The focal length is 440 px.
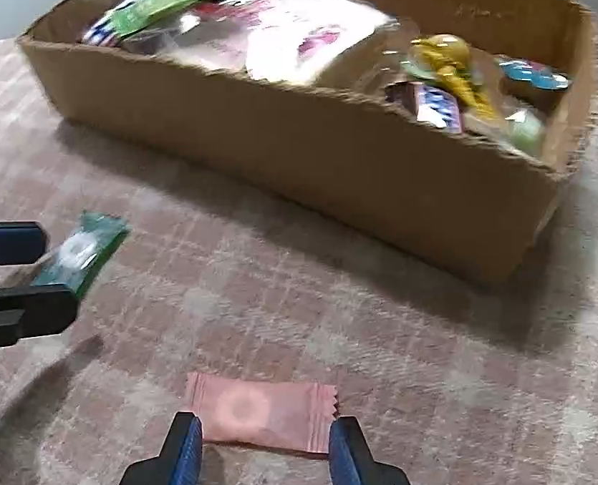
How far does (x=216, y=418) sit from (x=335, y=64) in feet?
0.494

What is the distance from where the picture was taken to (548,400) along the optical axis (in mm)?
126

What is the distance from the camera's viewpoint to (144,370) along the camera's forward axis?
0.141 meters

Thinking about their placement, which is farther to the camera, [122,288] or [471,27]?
[471,27]

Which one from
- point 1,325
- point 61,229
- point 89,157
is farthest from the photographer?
point 89,157

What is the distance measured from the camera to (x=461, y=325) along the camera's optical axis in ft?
0.474

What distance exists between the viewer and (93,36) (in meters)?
0.176

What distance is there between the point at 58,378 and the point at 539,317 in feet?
0.588

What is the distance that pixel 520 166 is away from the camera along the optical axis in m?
0.101

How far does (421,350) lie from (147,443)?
0.095 m

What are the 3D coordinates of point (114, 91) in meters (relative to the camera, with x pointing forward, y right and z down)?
(0.171, -0.077, -0.068)

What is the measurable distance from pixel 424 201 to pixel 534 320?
2.48 inches

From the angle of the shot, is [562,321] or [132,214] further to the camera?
[132,214]

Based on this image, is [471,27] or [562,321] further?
[471,27]

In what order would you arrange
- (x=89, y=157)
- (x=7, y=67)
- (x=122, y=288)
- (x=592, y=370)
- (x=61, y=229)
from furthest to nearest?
(x=7, y=67) → (x=89, y=157) → (x=61, y=229) → (x=122, y=288) → (x=592, y=370)

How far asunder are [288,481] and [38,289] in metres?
0.102

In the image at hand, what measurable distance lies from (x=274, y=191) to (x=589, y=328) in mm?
136

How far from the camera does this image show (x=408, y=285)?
6.10 inches

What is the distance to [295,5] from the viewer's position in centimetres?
20.0

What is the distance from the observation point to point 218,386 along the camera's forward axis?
13.6 centimetres

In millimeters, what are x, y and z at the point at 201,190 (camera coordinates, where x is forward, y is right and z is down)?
(187, -41, -23)

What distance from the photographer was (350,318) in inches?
5.85

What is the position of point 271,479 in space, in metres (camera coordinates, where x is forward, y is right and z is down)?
(0.117, -0.007, 0.070)
